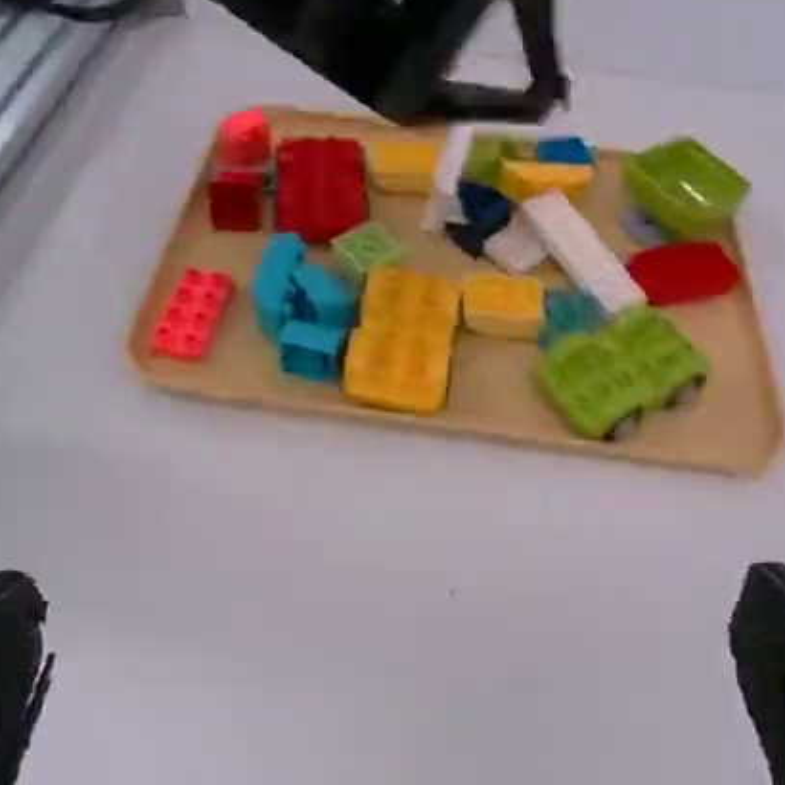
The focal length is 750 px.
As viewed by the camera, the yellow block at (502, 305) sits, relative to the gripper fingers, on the right.
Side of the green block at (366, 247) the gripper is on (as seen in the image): right
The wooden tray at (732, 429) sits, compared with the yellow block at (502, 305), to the right in the photo.
